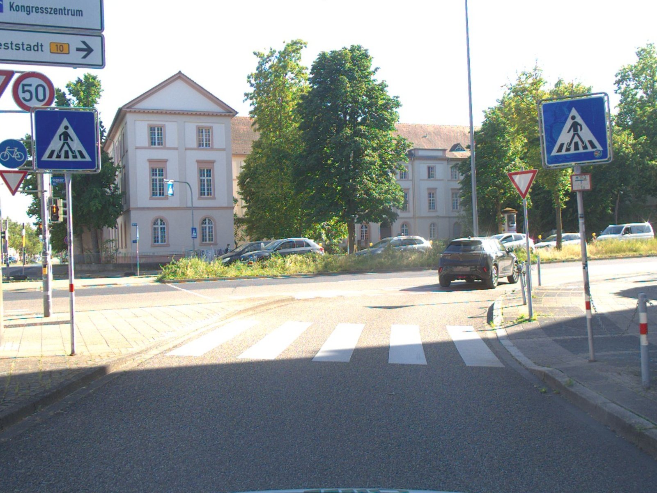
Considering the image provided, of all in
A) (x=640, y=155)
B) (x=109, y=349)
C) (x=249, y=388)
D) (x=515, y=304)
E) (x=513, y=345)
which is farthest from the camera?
(x=640, y=155)

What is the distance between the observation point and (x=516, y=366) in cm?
855

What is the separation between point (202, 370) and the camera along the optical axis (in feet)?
26.0

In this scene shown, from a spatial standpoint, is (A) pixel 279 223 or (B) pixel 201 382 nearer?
(B) pixel 201 382

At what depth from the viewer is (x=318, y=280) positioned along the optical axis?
83.4 ft

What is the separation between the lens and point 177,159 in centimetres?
5644

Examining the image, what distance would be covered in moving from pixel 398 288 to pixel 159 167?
39.1m

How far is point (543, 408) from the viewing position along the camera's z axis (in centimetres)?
639

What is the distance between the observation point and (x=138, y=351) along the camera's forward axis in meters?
9.24

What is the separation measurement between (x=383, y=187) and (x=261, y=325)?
39674mm

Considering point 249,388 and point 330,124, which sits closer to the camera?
point 249,388

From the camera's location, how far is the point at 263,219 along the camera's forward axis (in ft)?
200

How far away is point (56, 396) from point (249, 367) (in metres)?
2.48

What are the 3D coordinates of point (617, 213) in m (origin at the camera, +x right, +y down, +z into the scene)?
(34.12, -3.72, 78.57)

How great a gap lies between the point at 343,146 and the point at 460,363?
1729 inches

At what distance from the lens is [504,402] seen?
660cm

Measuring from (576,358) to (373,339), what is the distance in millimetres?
3255

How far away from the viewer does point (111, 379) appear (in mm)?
7433

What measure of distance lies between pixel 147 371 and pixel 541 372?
4715 mm

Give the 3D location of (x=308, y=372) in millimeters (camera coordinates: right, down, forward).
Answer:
(-236, 1441, 7968)

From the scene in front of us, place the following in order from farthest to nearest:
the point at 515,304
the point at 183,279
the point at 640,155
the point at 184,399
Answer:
1. the point at 640,155
2. the point at 183,279
3. the point at 515,304
4. the point at 184,399

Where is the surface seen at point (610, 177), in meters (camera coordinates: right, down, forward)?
(26.62, -6.18, 62.78)

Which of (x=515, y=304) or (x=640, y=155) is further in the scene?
(x=640, y=155)
